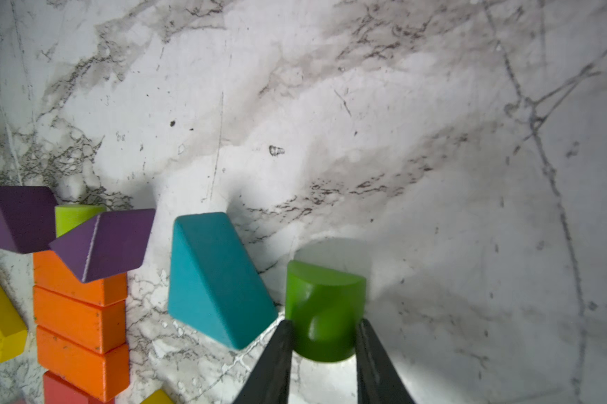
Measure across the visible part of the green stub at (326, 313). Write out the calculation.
Real span ≈ 3.1 cm
Endpoints: (285, 308), (361, 318)
Span in the image = √((361 − 285)² + (318 − 308)²) = 77 px
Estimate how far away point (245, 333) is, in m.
0.097
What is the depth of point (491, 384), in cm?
8.5
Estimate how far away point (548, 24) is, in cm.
7.5
